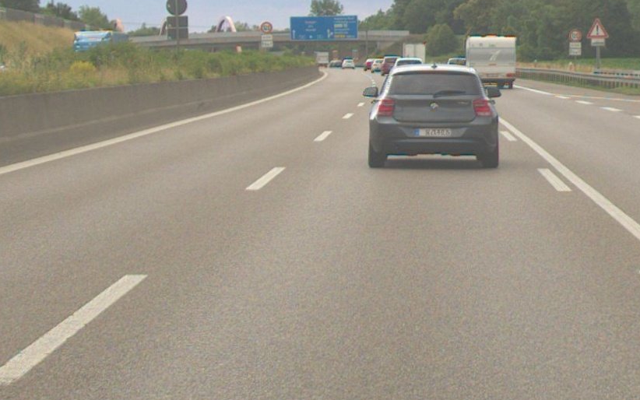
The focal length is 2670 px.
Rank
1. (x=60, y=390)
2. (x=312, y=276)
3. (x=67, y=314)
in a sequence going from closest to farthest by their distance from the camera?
(x=60, y=390) → (x=67, y=314) → (x=312, y=276)

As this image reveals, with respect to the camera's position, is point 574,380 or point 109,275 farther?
point 109,275

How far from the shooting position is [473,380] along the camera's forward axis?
12.5m

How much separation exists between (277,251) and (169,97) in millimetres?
40194

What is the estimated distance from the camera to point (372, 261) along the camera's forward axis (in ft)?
63.8

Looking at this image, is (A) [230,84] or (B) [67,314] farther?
(A) [230,84]

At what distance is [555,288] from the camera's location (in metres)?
17.4

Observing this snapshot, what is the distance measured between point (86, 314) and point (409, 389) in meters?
3.73

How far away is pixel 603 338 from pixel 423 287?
10.5 ft

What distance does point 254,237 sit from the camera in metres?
22.2

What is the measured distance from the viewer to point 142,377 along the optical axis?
12.7m

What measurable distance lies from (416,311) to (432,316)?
249 millimetres

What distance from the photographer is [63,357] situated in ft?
44.5

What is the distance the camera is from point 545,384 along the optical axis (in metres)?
12.3

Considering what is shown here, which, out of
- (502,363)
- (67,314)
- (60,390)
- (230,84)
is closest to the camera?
(60,390)

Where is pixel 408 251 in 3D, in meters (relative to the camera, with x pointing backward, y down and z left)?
(-20.30, 0.39, -0.67)

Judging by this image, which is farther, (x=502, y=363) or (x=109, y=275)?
(x=109, y=275)

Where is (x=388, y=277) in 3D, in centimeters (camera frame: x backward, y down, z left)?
(-1828, 53, -47)

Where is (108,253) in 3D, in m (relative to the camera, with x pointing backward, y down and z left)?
(-20.25, 0.40, 1.59)

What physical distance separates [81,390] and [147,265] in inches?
281

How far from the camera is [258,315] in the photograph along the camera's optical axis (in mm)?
15594

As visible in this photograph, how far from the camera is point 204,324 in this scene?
1517cm

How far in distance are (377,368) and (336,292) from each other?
405 cm
